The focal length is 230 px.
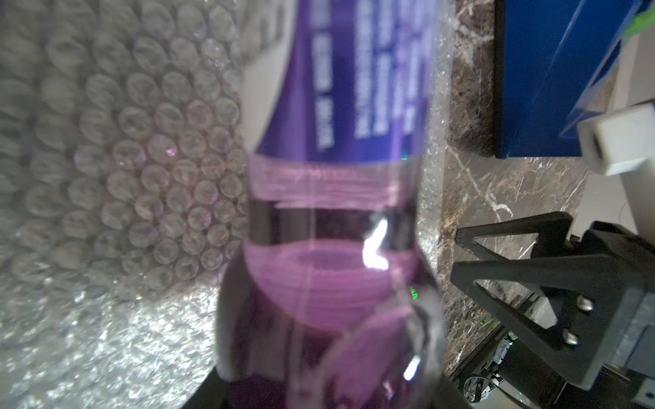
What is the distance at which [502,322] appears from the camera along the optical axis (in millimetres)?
149

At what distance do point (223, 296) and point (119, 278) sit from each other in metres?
0.041

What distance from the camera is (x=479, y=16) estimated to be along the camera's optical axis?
6.24 inches

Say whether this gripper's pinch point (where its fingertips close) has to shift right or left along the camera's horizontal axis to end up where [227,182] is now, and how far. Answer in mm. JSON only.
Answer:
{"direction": "left", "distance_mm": 43}

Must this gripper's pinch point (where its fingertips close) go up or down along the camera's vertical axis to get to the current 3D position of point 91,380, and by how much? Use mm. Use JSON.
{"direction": "down", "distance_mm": 18}

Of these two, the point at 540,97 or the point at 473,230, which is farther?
the point at 473,230

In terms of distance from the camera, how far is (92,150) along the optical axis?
0.255 ft

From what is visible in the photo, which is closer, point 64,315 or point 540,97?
point 64,315

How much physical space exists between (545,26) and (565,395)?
39.4 centimetres

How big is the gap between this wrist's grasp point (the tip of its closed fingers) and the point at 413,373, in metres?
0.040

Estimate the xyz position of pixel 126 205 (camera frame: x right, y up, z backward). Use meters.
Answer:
(-0.075, 0.000, -0.086)

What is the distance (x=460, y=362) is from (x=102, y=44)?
433 mm

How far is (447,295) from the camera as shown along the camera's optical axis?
24.0 centimetres

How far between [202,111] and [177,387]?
125 mm

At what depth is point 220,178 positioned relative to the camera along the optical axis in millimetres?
100

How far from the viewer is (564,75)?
0.503 ft

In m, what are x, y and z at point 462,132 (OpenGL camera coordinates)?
(0.109, 0.054, -0.182)

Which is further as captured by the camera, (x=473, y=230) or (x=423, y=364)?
(x=473, y=230)

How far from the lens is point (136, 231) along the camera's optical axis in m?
0.090

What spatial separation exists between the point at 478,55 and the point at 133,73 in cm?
20.8

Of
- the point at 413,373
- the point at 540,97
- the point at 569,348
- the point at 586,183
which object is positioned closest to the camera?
the point at 413,373

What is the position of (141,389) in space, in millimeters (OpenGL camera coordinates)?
(-84, -80, -106)

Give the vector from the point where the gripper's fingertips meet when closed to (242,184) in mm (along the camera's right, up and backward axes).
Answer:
(-38, 59, -11)

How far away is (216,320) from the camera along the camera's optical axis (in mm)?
114

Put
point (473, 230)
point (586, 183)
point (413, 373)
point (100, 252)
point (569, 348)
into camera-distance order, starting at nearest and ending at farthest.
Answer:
1. point (413, 373)
2. point (100, 252)
3. point (569, 348)
4. point (473, 230)
5. point (586, 183)

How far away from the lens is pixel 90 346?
0.091 meters
